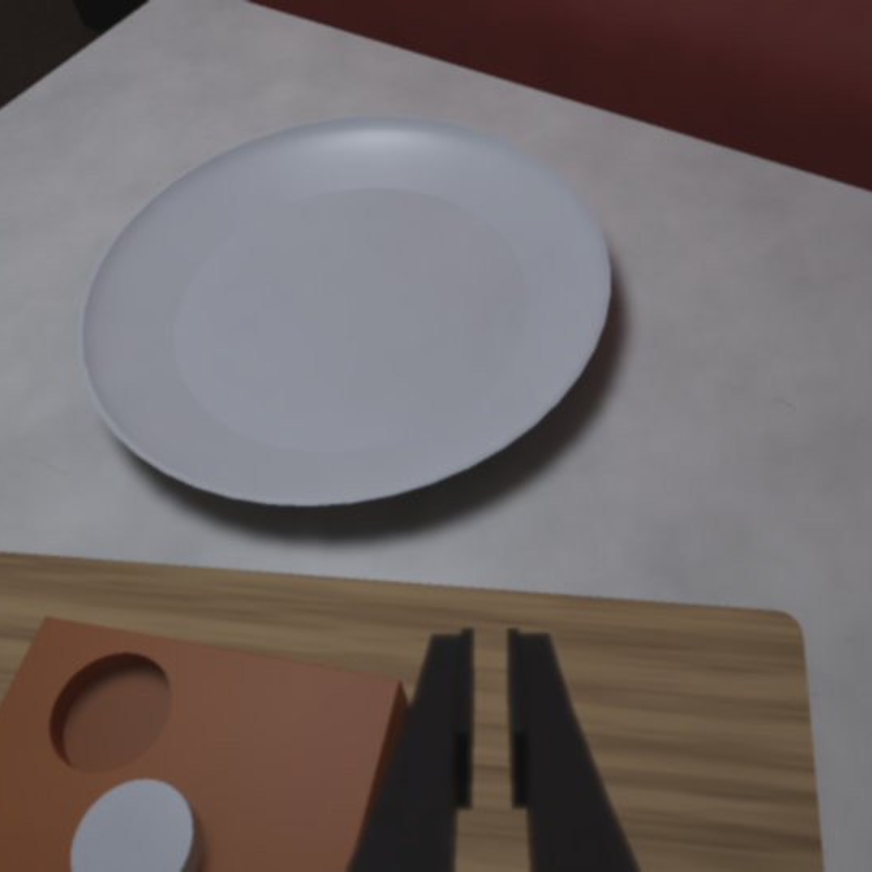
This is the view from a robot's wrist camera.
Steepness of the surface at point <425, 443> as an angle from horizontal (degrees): 22
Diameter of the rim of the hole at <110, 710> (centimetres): 5
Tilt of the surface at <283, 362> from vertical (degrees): 90
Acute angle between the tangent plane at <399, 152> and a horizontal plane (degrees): 26
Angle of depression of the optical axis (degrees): 54
